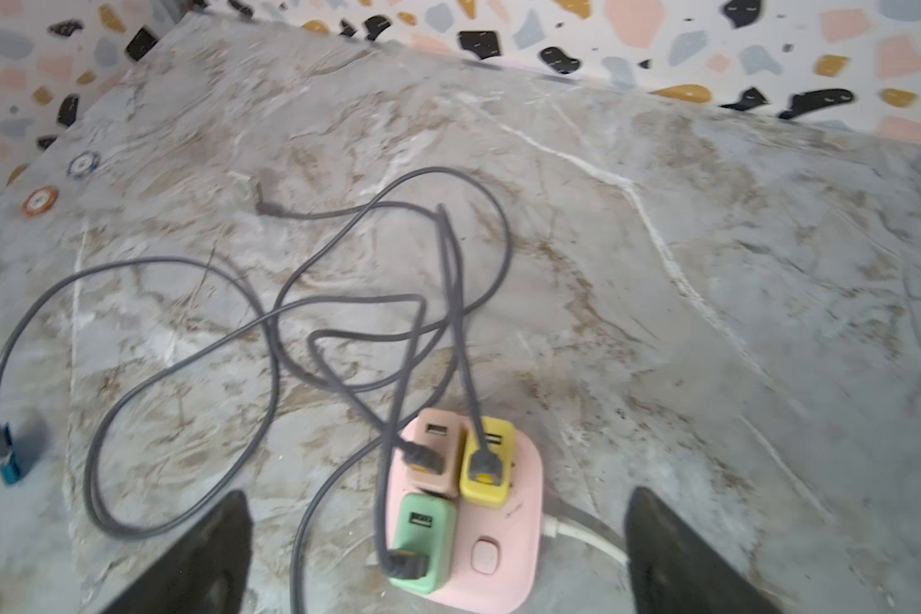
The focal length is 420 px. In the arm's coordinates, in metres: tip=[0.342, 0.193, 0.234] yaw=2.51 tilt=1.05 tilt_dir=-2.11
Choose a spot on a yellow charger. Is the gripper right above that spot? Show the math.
Yellow charger: at (484, 492)
Where the gripper would land: (491, 545)
Offset right in the image ≈ 0.000 m
Offset up in the image ≈ 0.021 m
Image right, in the arm's axes = (cos(yaw), sin(yaw)) = (cos(2.51), sin(2.51)) = (-0.807, 0.590)
Image up, in the arm's axes = (-sin(yaw), cos(yaw)) = (-0.590, -0.807)
Move = offset right × image right + offset up × image up = 0.000 × (-0.807, 0.590) + 0.021 × (-0.590, -0.807) = (-0.012, -0.017) m
Target = tip + move = (0.342, 0.193) + (-0.012, -0.017) = (0.330, 0.176) m
Distance to move = √((-0.012)² + (-0.017)²) = 0.021 m
Lined up (within 0.02 m)? 0.021 ≥ 0.02, so no
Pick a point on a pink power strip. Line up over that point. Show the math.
Pink power strip: at (497, 539)
Where the gripper would land: (491, 545)
Offset right in the image ≈ 0.003 m
Offset up in the image ≈ 0.003 m
Image right, in the arm's axes = (cos(yaw), sin(yaw)) = (cos(2.51), sin(2.51)) = (-0.807, 0.590)
Image up, in the arm's axes = (-sin(yaw), cos(yaw)) = (-0.590, -0.807)
Move = offset right × image right + offset up × image up = 0.003 × (-0.807, 0.590) + 0.003 × (-0.590, -0.807) = (-0.004, -0.001) m
Target = tip + move = (0.342, 0.193) + (-0.004, -0.001) = (0.338, 0.192) m
Distance to move = √((-0.004)² + (-0.001)²) = 0.004 m
Lined up before moving (within 0.02 m)? 0.004 < 0.02, so yes
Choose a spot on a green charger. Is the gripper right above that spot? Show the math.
Green charger: at (425, 529)
Where the gripper would land: (491, 545)
Offset right in the image ≈ -0.030 m
Offset up in the image ≈ 0.005 m
Image right, in the arm's axes = (cos(yaw), sin(yaw)) = (cos(2.51), sin(2.51)) = (-0.807, 0.590)
Image up, in the arm's axes = (-sin(yaw), cos(yaw)) = (-0.590, -0.807)
Move = offset right × image right + offset up × image up = -0.030 × (-0.807, 0.590) + 0.005 × (-0.590, -0.807) = (0.021, -0.022) m
Target = tip + move = (0.342, 0.193) + (0.021, -0.022) = (0.363, 0.171) m
Distance to move = √(0.021² + (-0.022)²) = 0.030 m
Lined up (within 0.02 m)? 0.030 ≥ 0.02, so no
